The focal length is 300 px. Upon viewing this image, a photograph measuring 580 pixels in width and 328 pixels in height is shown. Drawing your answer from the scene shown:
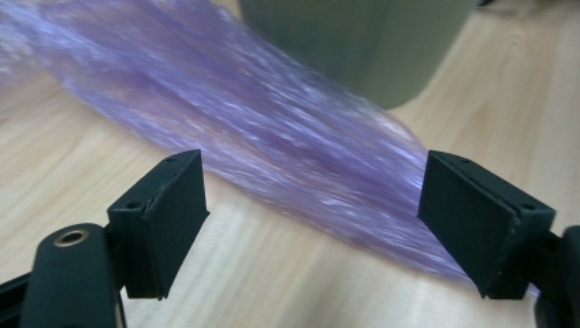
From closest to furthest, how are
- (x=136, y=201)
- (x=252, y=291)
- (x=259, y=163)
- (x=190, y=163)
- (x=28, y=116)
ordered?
(x=136, y=201) → (x=190, y=163) → (x=252, y=291) → (x=259, y=163) → (x=28, y=116)

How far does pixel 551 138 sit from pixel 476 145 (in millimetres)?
56

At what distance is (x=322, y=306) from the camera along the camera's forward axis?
145 millimetres

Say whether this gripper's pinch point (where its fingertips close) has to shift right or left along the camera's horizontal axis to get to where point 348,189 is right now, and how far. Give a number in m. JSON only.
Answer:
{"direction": "right", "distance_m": 0.026}

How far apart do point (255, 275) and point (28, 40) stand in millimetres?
280

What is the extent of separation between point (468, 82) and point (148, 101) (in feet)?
0.838

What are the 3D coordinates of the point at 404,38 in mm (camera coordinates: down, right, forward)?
(-72, 67, 171)

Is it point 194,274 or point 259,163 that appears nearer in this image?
point 194,274

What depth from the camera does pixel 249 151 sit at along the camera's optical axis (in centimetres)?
20.0

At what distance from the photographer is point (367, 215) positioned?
6.84 inches

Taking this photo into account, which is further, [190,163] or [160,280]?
[190,163]

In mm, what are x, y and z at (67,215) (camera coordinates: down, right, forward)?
(31, -131, 174)

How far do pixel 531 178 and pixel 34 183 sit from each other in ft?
1.041

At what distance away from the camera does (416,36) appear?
171mm

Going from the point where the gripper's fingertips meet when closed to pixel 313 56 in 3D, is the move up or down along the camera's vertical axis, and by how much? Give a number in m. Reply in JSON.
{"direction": "up", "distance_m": 0.074}

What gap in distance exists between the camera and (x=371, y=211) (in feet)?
0.575

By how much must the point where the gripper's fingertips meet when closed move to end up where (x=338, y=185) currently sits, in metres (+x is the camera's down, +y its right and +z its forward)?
(0.007, 0.020, 0.073)

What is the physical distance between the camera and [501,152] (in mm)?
200

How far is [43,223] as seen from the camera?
171 mm

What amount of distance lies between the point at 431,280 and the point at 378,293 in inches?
1.15

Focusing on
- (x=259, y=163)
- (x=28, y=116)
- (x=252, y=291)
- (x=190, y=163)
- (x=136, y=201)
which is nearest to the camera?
(x=136, y=201)

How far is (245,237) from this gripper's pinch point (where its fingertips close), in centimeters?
7.3

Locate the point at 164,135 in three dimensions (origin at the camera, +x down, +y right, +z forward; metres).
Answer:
(-0.019, -0.087, 0.207)

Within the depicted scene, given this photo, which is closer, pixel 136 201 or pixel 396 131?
pixel 136 201

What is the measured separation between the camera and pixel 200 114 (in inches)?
8.45

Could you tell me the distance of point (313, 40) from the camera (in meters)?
0.177

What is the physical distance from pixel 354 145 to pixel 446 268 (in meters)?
0.089
